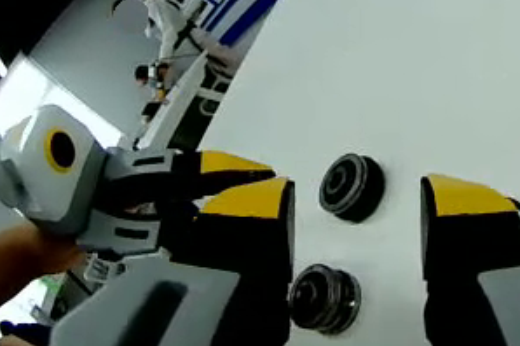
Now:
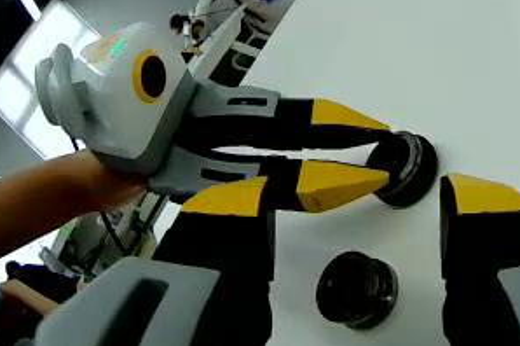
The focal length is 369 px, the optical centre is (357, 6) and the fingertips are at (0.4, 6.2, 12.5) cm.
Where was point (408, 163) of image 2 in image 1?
[355, 181]
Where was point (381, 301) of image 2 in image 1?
[345, 307]
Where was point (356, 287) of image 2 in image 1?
[323, 296]
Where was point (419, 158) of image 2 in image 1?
[365, 176]
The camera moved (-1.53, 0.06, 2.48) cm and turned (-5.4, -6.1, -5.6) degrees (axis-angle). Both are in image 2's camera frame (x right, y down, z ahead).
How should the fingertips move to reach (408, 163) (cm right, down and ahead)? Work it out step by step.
Match in image 1: (355, 181)
Lens distortion: too large to triangulate
Estimated depth ≈ 18.3 cm
Right of the camera ≈ 2.7 cm
Down from the camera ≈ 8.4 cm
From the fingertips = (right, down, depth) − fingertips = (2.7, 8.4, 18.3) − (0.4, 6.2, 12.5) = (2.3, 2.2, 5.8) cm
Between the fingers? no
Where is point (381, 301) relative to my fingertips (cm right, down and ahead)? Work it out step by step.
Match in image 1: (345, 307)
Lens distortion: too large to triangulate
Estimated depth ≈ 13.2 cm
Right of the camera ≈ 1.1 cm
Down from the camera ≈ 13.8 cm
From the fingertips = (right, down, depth) − fingertips = (1.1, 13.8, 13.2) − (0.4, 6.2, 12.5) = (0.7, 7.6, 0.7) cm
Between the fingers? no
